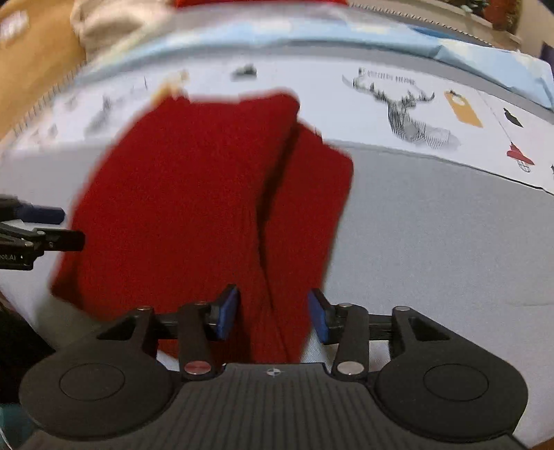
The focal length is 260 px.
Q: I want to know how far the spot at pixel (223, 125) is from the camera.
[A] 46 centimetres
[B] 23 centimetres
[C] 17 centimetres
[D] 33 centimetres
A: B
Q: I want to know how far the spot at pixel (300, 170) is from the camera.
[A] 39 centimetres
[B] 25 centimetres
[C] 60 centimetres
A: B
Q: Which lies at the greater depth: the spot at pixel (89, 254) or the spot at pixel (433, 40)?
[A] the spot at pixel (433, 40)
[B] the spot at pixel (89, 254)
A: A
Q: Tell me how far into the scene the spot at pixel (127, 90) sits, measured from the camera.
[A] 53 centimetres
[B] 89 centimetres
A: A
Q: How far is the spot at pixel (242, 90) from me, looking through this camera?
[A] 21 centimetres
[B] 11 centimetres
[C] 43 centimetres
A: C
Q: Could you check if the spot at pixel (470, 302) is closer to the camera than 13 centimetres?
[A] No
[B] Yes
A: A
Q: I want to know how far the spot at pixel (223, 125) is from the spot at pixel (127, 90).
[A] 32 centimetres
[B] 52 centimetres
A: B
